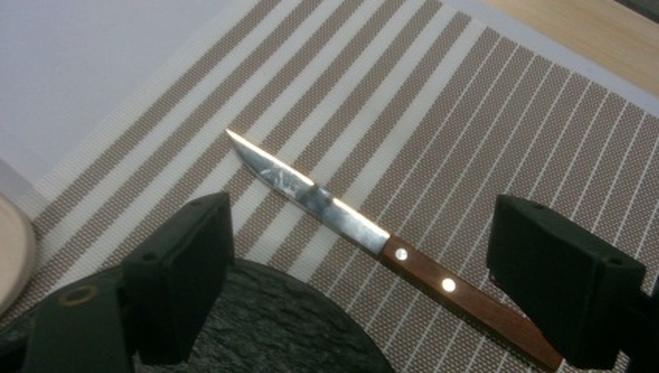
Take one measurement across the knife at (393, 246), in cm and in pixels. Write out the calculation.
Real size ≈ 1.4 cm
Opposite edges: (384, 261), (399, 238)
Apparent size = √((399 − 384)² + (261 − 238)²) = 27 px
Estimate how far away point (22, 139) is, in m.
0.19
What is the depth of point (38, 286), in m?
0.17
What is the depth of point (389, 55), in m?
0.23
